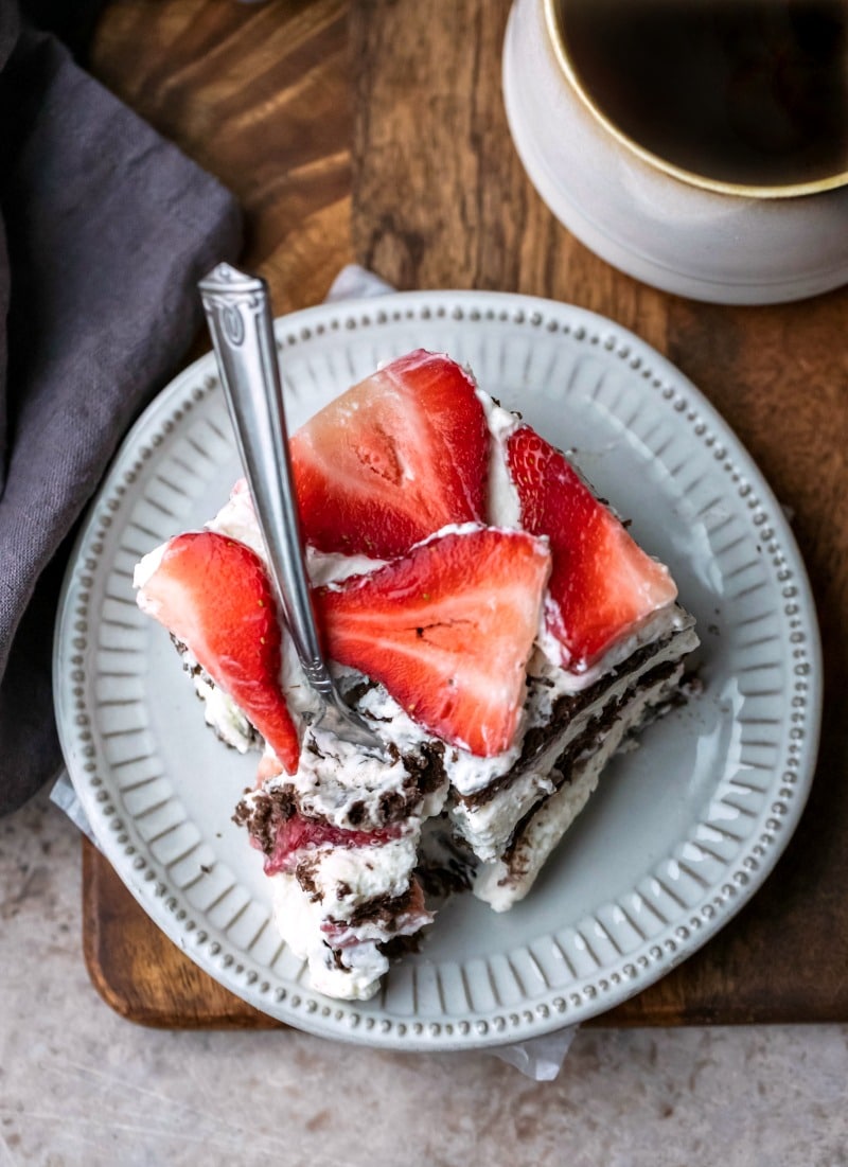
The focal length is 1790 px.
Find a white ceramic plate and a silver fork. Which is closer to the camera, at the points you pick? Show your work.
White ceramic plate: pixel (643, 799), depth ≈ 43.5 cm
Silver fork: pixel (271, 471), depth ≈ 34.6 cm
Depths: 34.6 < 43.5
Closer: silver fork
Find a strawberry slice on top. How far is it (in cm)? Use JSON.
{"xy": [583, 555], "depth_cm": 37.9}
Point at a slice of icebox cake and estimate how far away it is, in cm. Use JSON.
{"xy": [420, 658], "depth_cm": 37.6}
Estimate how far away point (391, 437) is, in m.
0.386
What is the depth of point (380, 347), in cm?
44.8
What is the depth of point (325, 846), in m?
0.388
